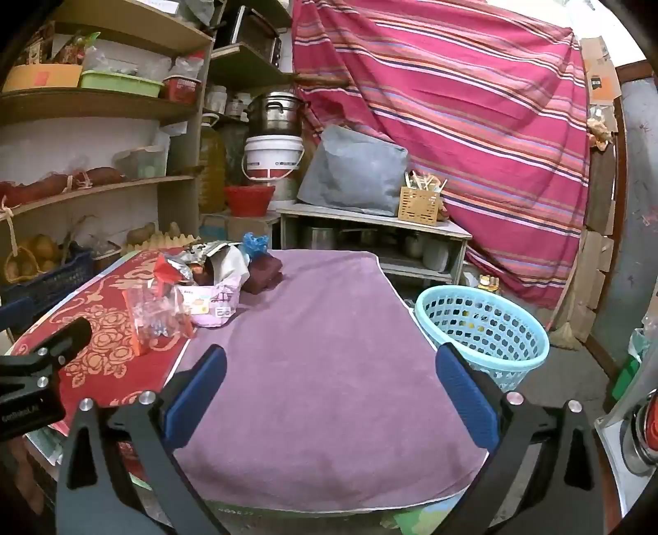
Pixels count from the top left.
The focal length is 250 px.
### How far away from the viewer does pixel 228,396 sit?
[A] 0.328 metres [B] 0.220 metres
B

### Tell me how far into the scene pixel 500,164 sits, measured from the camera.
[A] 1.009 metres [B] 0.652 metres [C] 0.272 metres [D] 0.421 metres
A

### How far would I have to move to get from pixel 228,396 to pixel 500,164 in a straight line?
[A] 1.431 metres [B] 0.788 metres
A

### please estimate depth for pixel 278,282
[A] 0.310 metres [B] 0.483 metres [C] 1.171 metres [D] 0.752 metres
B

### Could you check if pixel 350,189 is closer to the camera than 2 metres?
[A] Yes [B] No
A

